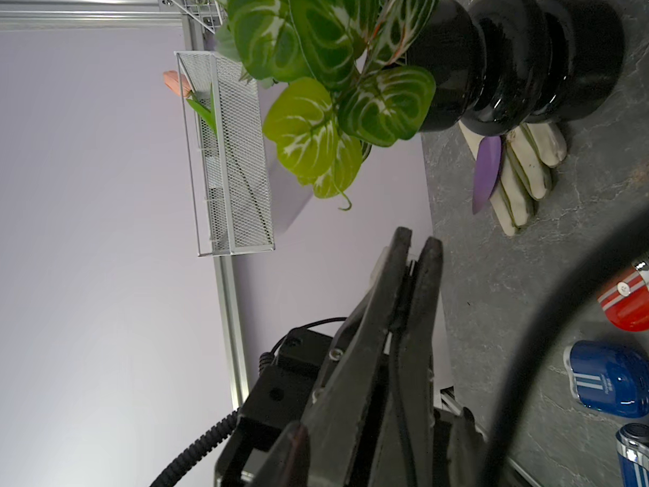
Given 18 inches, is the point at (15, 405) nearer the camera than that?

Nope

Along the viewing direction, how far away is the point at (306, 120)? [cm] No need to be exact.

16 centimetres

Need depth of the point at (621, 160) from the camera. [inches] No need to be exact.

10 inches

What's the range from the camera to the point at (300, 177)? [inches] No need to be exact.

6 inches

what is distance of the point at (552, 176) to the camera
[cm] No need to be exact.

33 centimetres

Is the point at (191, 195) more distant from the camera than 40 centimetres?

Yep

